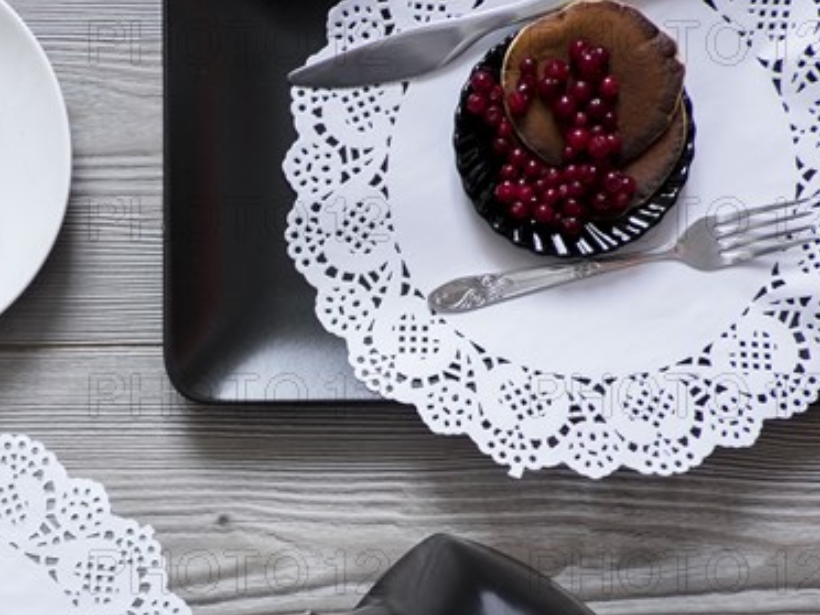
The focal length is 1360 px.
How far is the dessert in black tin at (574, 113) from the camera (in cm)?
87.1
